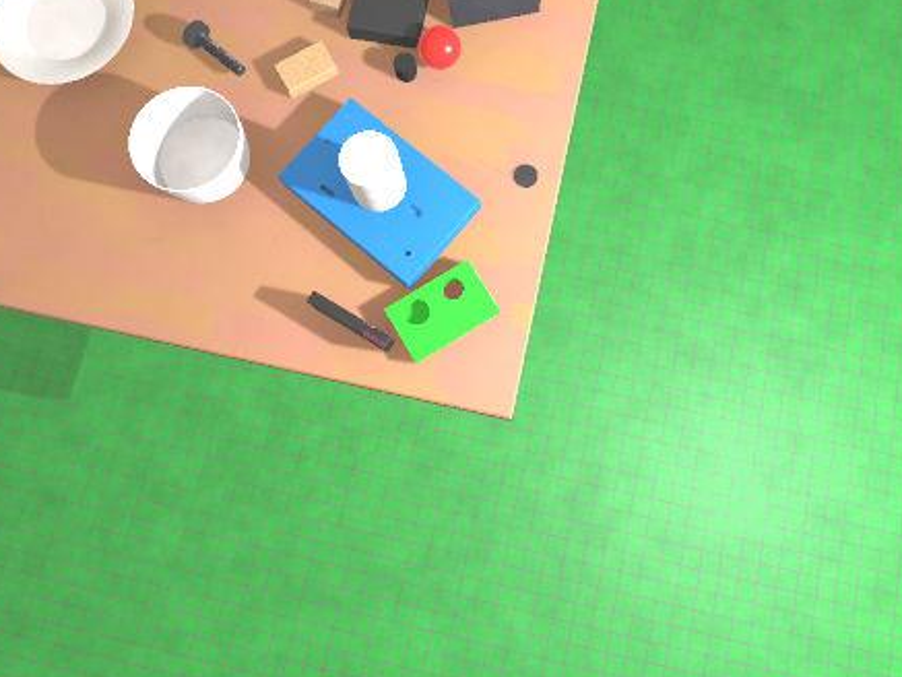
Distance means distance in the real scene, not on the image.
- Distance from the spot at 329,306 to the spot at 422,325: 8.5 cm
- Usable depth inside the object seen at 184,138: 5.3 cm
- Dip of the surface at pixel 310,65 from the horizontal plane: 1°
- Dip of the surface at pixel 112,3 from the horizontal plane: 21°
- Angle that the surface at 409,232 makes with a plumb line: 90°
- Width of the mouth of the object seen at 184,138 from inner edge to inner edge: 10.1 cm
